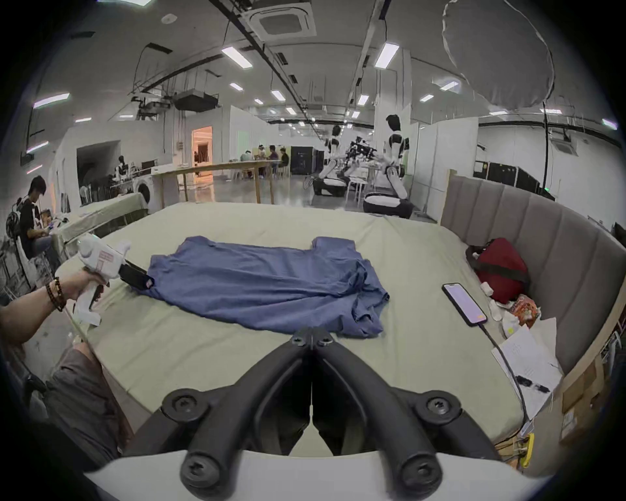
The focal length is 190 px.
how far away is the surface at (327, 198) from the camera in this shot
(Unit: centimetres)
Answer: Around 370 cm.
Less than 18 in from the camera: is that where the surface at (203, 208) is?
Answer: No.
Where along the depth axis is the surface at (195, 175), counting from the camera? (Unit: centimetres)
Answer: Around 619 cm.
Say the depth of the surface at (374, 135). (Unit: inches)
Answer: Around 194 in.
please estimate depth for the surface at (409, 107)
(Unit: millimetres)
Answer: Around 2441 mm.
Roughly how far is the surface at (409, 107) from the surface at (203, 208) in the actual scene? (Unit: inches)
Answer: Around 147 in.
